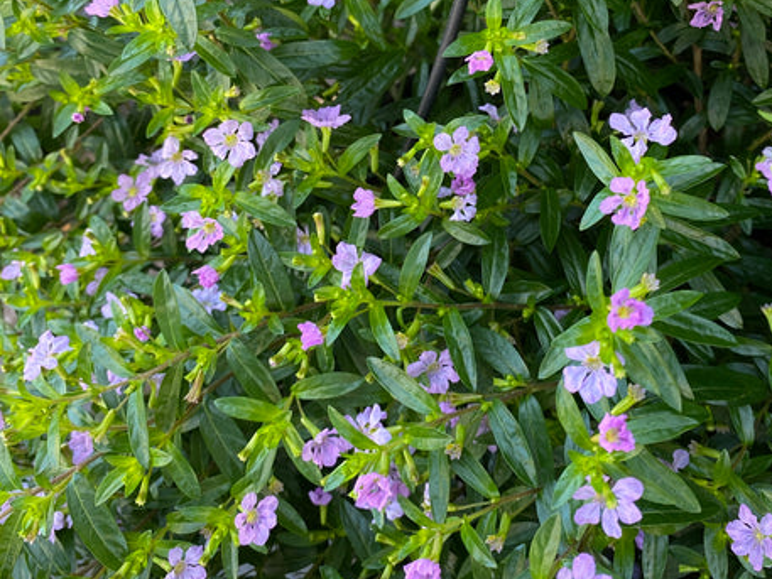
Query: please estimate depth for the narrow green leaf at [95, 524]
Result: 39.9 cm
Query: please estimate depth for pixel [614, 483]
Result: 36.6 cm
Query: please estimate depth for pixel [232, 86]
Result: 43.4 cm
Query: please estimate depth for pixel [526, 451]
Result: 39.1 cm
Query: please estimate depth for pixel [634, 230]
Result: 37.5 cm
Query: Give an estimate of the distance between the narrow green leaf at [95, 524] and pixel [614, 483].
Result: 12.9 cm
